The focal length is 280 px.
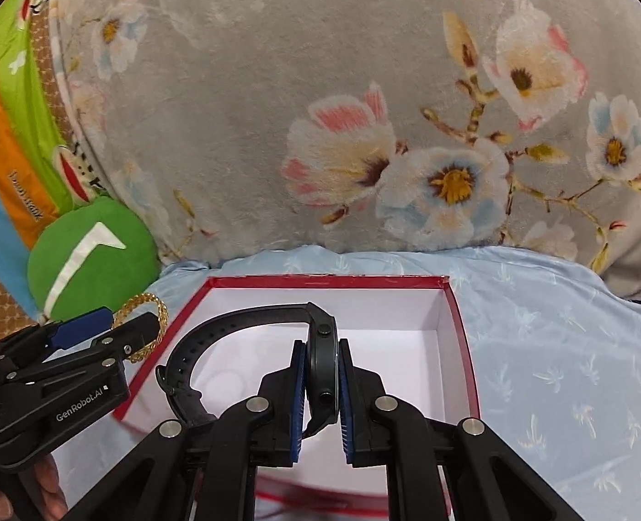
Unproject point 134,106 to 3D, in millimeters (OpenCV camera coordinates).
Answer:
(-332, -284, 374)

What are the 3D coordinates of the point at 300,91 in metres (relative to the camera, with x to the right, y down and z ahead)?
(-0.026, -0.226, 0.330)

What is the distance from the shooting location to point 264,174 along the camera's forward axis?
43.7cm

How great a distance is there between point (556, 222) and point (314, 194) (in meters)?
0.419

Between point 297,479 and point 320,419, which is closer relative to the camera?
point 320,419

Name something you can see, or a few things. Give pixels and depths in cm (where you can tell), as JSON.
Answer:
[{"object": "bangle", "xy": [145, 311]}, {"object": "black watch", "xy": [321, 339], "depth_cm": 10.3}, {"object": "red box", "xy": [319, 281], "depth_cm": 35.4}]

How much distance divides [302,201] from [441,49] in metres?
0.317

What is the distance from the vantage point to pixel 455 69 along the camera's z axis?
0.872ft

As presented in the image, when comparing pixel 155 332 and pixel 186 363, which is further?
pixel 155 332

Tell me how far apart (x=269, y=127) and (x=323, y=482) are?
440mm

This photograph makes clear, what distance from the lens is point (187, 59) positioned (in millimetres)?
311

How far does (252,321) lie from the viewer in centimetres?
12.4

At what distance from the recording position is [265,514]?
0.180 meters

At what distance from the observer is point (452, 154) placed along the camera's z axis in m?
0.346

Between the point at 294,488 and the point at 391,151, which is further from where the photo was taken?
the point at 391,151

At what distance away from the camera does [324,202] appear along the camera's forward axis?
451mm

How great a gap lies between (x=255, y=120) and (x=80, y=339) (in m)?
0.353

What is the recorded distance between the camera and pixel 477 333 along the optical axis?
1.105 ft
